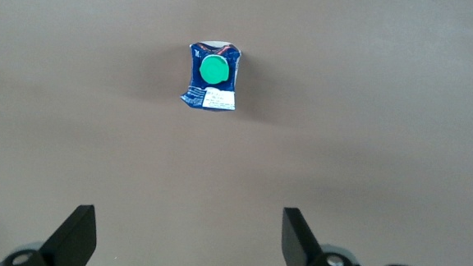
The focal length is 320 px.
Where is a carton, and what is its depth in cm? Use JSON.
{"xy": [213, 76], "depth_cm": 36.9}
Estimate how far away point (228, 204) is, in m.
0.604
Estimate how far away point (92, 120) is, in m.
0.589
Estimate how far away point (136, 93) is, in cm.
57.6
